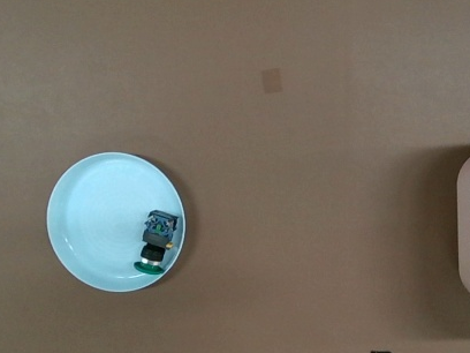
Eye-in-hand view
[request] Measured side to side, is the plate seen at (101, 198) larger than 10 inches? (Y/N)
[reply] N.
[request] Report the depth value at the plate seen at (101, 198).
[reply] 59.7 centimeters.
